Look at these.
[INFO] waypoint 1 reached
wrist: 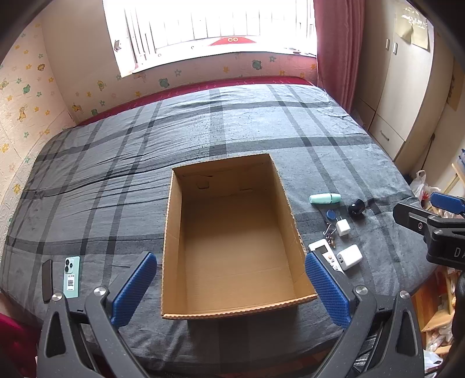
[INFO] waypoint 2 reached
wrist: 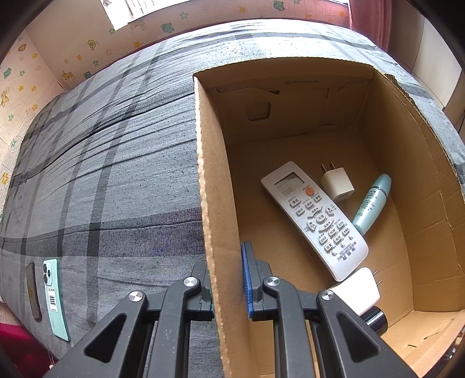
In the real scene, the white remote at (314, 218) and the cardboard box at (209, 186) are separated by 0.12m, point to point.
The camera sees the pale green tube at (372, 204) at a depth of 0.15m.
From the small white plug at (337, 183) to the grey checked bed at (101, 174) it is 0.35m.
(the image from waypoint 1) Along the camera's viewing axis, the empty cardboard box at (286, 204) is 0.30m out.
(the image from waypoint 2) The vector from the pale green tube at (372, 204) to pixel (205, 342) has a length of 0.23m.
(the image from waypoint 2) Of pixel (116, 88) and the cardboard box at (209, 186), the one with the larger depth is pixel (116, 88).
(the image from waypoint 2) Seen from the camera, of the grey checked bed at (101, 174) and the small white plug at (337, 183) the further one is the grey checked bed.
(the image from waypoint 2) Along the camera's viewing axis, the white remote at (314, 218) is 0.16m out.
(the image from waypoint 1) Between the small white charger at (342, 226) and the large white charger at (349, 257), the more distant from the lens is the small white charger.
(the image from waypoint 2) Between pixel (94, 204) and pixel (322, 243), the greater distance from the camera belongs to pixel (94, 204).
